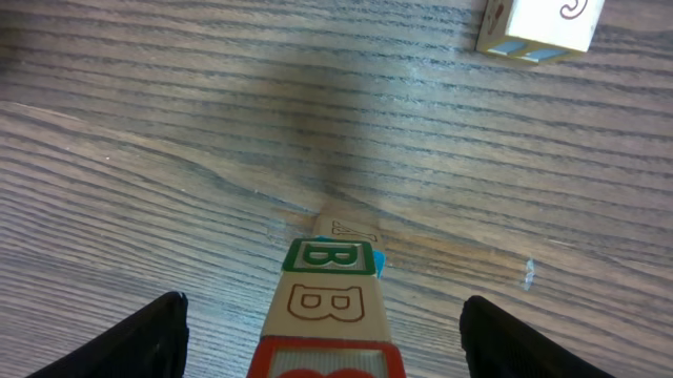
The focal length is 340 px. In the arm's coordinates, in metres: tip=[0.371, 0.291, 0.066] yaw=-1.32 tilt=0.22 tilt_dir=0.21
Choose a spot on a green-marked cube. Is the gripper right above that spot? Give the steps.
Green-marked cube: pixel (323, 255)
Going straight down, the gripper lands at: (332, 240)
Offset right in the image ≈ -0.003 m
Offset up in the image ≈ 0.008 m (measured parallel to the ground, though from here the point appears below the landing spot)
Image right, in the arm's axes = (cos(yaw), sin(yaw)) = (cos(-1.32), sin(-1.32)) = (0.248, -0.969)
Image up, in the arm's axes = (-sin(yaw), cos(yaw)) = (0.969, 0.248)
Move = offset right × image right + offset up × image up = -0.003 × (0.248, -0.969) + 0.008 × (0.969, 0.248) = (0.007, 0.005) m
Target = tip + move = (0.371, 0.291) + (0.007, 0.005) = (0.378, 0.296) m
Length of the move = √(0.007² + 0.005²) = 0.009 m
Lined up (within 0.02 m)? 0.009 < 0.02, so yes
